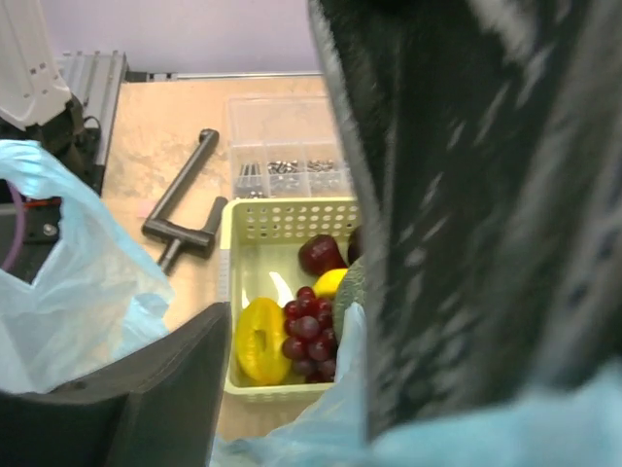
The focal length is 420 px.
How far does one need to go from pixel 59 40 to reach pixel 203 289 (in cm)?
52.7

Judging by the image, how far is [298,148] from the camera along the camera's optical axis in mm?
627

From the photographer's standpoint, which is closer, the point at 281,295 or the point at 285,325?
the point at 285,325

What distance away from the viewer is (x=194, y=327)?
113mm

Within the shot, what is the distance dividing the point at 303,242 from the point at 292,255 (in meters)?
0.02

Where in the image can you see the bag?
[7, 282]

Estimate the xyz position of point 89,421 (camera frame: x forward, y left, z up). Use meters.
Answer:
(0.052, 0.028, -0.024)

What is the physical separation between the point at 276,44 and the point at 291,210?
1.360ft

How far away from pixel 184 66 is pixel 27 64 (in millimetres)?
399

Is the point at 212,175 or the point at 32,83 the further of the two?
the point at 212,175

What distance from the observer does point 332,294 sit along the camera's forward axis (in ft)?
1.53

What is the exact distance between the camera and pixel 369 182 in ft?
0.16

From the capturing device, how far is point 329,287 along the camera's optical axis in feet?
1.51

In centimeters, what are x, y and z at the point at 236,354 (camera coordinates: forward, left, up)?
(41.0, 7.3, -11.9)

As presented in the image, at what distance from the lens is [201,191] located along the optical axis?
572 mm

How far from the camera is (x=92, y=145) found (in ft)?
1.94

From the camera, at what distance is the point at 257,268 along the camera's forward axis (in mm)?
508
